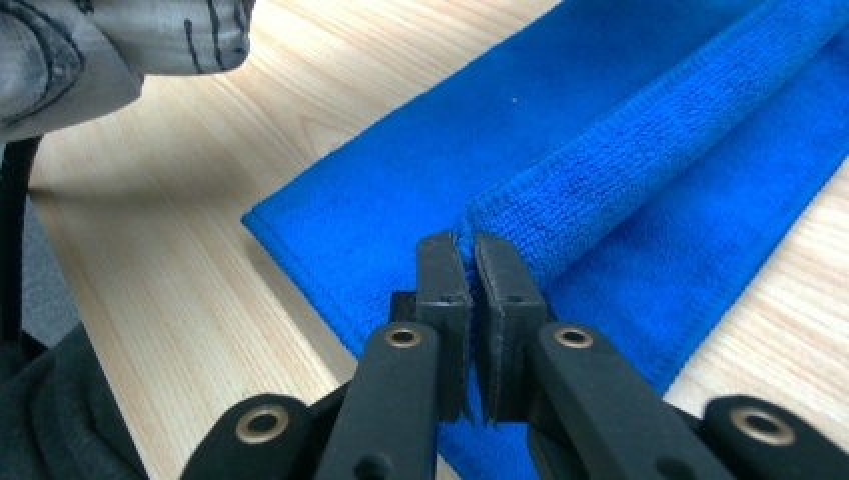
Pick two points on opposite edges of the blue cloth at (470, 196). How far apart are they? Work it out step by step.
Real size ≈ 21.0 cm
Opposite edges: (271, 196), (811, 196)
Apparent size = 811 - 271 = 540 px
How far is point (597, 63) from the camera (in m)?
0.210
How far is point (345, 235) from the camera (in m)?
0.168
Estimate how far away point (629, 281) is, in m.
0.145
